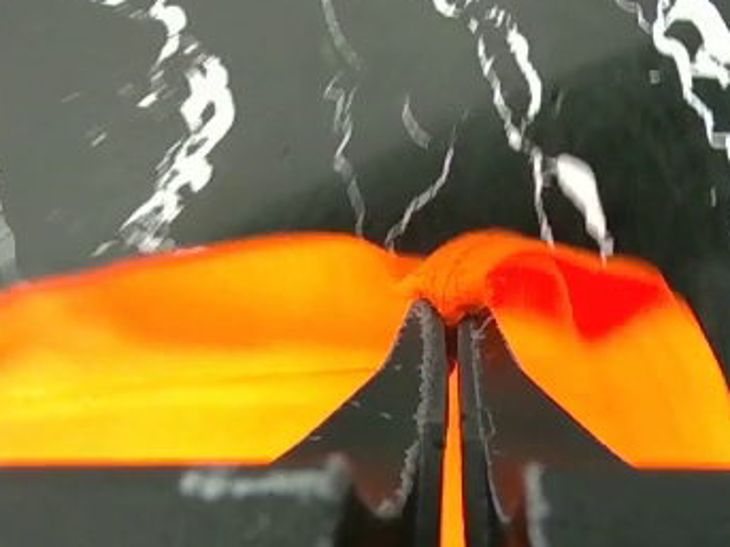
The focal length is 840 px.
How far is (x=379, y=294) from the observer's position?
249 millimetres

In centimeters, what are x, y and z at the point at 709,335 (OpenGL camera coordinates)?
(9.7, -1.8, -22.6)

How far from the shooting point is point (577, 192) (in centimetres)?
23.9

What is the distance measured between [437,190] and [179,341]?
0.093 meters

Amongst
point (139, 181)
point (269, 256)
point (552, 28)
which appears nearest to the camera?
point (552, 28)

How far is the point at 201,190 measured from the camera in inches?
10.99

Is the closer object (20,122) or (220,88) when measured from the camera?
(220,88)

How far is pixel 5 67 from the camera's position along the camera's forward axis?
0.306 meters

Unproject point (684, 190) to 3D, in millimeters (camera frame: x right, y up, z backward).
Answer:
(91, 24, -229)

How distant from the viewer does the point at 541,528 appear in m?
0.033

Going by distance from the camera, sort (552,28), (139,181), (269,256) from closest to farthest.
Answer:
(552,28), (269,256), (139,181)

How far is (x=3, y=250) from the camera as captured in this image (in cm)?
30.3

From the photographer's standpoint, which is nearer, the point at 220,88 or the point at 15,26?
the point at 220,88

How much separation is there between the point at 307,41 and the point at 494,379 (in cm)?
18.8

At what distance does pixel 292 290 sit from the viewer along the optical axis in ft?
0.843

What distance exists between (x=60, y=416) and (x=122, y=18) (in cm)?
13.4

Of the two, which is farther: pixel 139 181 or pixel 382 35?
pixel 139 181

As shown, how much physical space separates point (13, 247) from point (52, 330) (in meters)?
0.039

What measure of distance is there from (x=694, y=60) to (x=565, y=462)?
185 millimetres

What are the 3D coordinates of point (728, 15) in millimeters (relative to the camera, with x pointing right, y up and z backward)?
(105, 74, -226)

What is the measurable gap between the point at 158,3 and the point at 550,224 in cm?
15.3

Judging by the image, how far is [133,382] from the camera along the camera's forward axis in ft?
0.900

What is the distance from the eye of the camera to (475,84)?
250 mm
